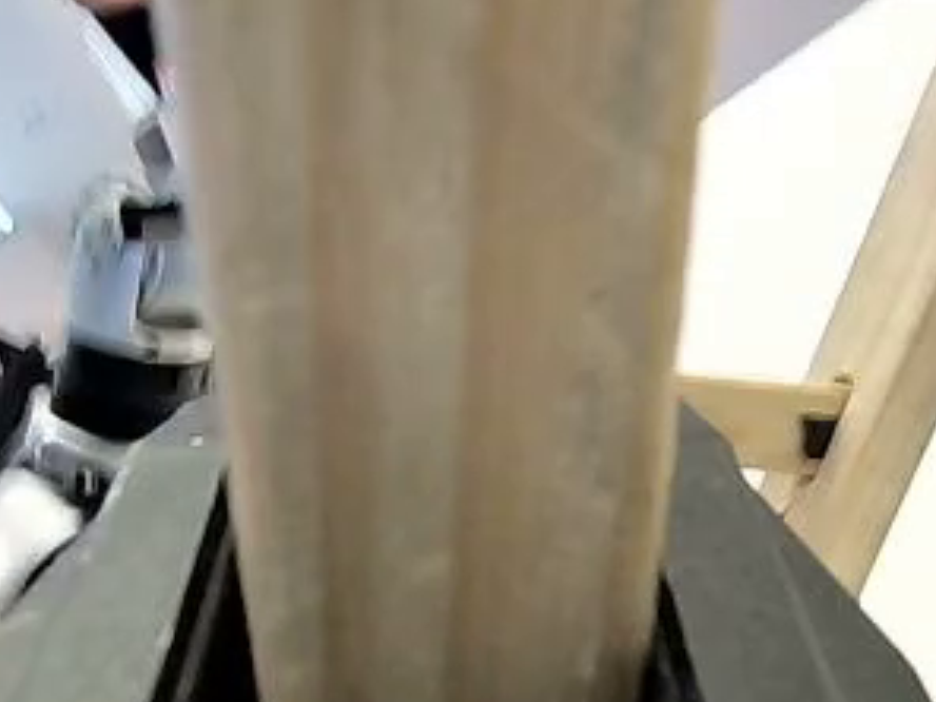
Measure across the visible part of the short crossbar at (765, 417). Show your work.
Actual span ≈ 1.7 cm
Endpoints: (764, 468), (766, 380)
Apparent span = sqrt((766 - 764)^2 + (468 - 380)^2) = 88 px
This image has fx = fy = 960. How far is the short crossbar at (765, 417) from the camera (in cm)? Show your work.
Depth = focal length * actual span / apparent span = 960 * 1.7 / 88 = 18.5 cm
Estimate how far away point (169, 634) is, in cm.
5.8
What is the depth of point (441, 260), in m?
0.054
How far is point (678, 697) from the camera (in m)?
0.057
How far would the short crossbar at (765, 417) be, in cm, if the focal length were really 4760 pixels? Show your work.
Depth = focal length * actual span / apparent span = 4760 * 1.7 / 88 = 92.0 cm
